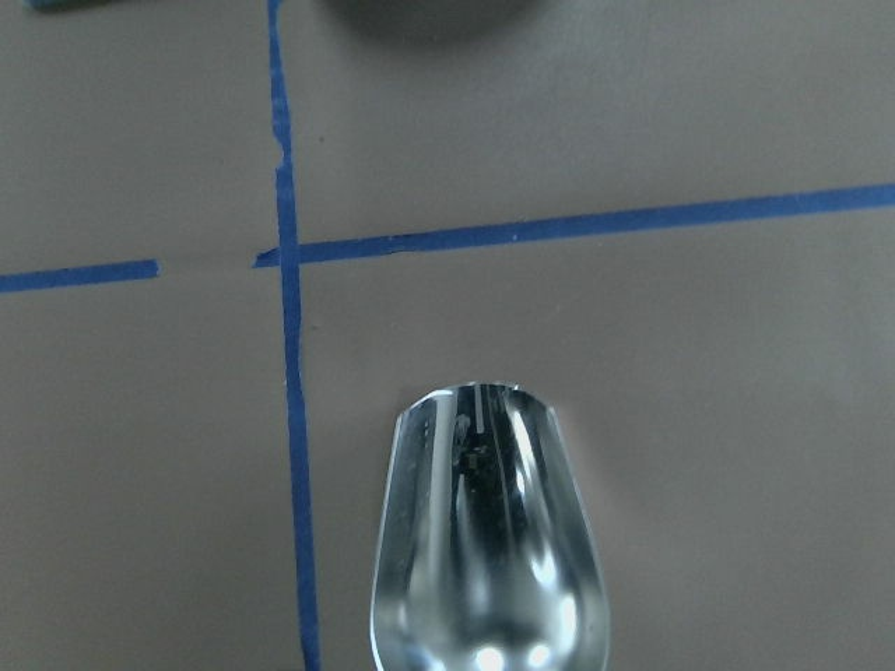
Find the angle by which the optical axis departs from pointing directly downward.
9 degrees
